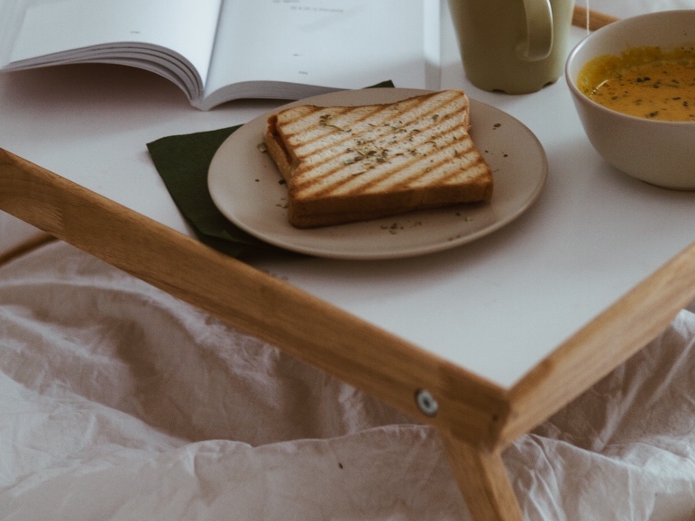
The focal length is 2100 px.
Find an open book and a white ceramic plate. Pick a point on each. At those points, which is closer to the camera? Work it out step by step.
Open book: at (223, 3), depth ≈ 155.4 cm
White ceramic plate: at (390, 234), depth ≈ 123.9 cm
Compare the depths: 123.9 < 155.4
Closer: white ceramic plate
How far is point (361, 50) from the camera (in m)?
1.46
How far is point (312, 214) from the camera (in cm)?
124.5
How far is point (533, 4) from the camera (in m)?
1.35
